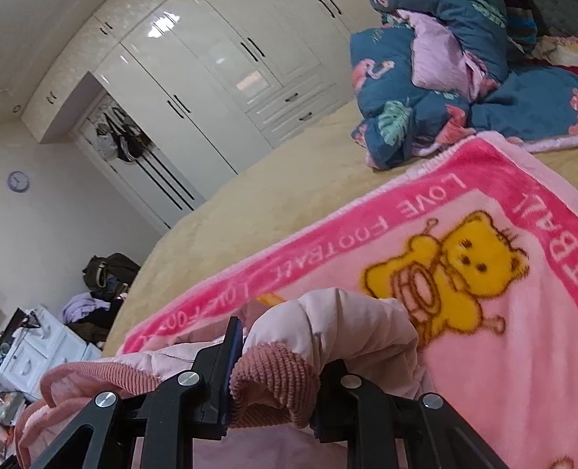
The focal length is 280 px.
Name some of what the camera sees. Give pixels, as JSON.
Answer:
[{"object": "blanket", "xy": [541, 324]}]

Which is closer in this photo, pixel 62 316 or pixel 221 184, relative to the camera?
pixel 62 316

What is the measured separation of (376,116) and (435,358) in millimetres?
515

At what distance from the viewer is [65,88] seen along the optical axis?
1720mm

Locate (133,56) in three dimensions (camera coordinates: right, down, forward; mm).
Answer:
(-1306, -1615, 1756)

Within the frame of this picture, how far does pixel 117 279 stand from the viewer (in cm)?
184.6

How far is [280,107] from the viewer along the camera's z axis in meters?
2.186

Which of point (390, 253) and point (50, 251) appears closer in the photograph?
point (390, 253)

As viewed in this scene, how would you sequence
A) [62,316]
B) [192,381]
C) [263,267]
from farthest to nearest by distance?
1. [62,316]
2. [263,267]
3. [192,381]

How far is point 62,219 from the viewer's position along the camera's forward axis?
1.915 metres

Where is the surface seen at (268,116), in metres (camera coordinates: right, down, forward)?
(-0.165, -1.023, 2.213)

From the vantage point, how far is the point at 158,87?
76.56 inches

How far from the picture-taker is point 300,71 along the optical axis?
80.37 inches

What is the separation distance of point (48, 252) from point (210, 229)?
69.67 inches

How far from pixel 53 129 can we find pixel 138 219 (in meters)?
1.592

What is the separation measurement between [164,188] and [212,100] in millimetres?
1387

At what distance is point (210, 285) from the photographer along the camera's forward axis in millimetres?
627

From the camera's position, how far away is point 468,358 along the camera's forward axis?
0.207 metres
